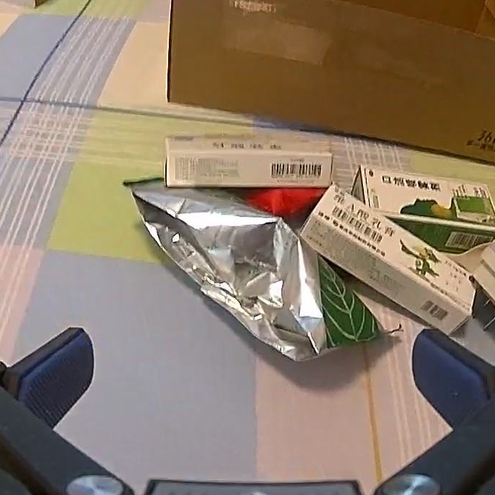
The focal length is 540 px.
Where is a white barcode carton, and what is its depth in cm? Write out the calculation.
Pixel: (351, 235)
Endpoints: (374, 289), (410, 233)
Size in pixels = √((410 - 374)² + (289 - 233)²) = 67 px
True size ≈ 4.6 cm
Distance from the camera = focal length × true size / size in pixels = 540 × 4.6 / 67 = 37.1 cm
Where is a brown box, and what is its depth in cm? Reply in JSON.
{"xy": [294, 22], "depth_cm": 41.8}
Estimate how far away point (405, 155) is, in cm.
49.0
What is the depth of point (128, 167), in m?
0.427
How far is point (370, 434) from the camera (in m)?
0.292
